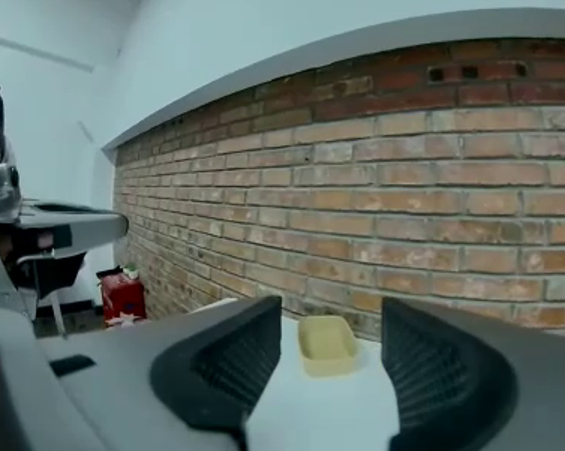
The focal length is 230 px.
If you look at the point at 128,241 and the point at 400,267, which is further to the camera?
the point at 128,241

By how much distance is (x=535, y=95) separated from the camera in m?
0.22

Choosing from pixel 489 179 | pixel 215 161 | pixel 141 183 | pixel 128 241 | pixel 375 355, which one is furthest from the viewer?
pixel 128 241

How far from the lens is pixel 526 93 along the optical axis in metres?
0.23

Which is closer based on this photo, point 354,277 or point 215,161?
point 354,277

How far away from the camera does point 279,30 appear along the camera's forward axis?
16.91 inches

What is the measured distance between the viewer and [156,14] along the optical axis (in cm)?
104.0

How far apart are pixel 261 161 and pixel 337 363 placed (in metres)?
0.56

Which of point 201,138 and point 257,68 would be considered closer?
point 257,68

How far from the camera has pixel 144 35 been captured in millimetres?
1123

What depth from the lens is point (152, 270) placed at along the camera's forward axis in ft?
4.10

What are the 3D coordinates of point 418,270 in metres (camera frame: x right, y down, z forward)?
(0.278, 0.103, 0.419)

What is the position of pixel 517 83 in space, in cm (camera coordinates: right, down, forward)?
(46.3, -27.4, 24.2)

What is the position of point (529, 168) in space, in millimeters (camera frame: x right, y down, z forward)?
(459, -90, 261)

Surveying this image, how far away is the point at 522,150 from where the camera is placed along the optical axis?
26.5 cm

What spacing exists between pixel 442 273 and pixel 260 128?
640 millimetres

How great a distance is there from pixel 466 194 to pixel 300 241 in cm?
41.2

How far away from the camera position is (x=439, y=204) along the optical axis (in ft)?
1.25

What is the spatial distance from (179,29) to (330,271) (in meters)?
1.16

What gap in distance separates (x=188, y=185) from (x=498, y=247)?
105.5 cm

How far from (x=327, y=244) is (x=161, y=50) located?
1190 mm

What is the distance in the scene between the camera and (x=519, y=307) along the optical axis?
0.959ft

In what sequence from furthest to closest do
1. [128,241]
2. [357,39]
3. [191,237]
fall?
[128,241] → [191,237] → [357,39]
